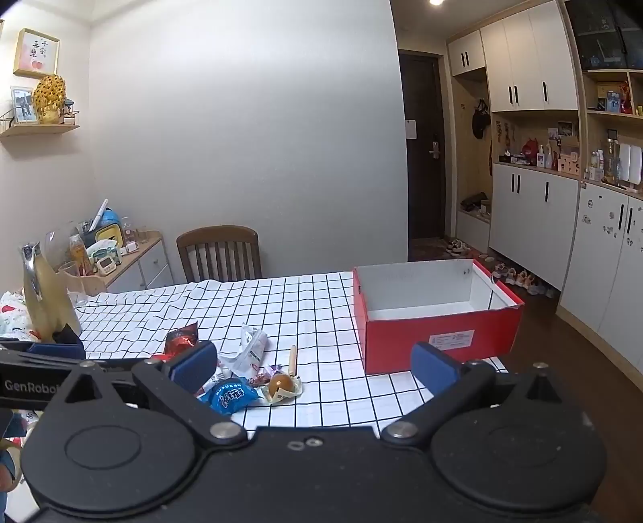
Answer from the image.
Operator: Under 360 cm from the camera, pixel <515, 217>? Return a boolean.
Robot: True
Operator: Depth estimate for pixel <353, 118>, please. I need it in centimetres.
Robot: Approximately 117.3 cm.
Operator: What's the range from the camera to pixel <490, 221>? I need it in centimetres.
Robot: Close to 220.6 cm.
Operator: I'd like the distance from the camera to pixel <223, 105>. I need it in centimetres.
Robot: 109.6 cm, roughly.
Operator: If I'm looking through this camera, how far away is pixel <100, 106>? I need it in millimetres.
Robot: Maybe 988 mm.
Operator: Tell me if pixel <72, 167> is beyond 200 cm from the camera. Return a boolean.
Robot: False
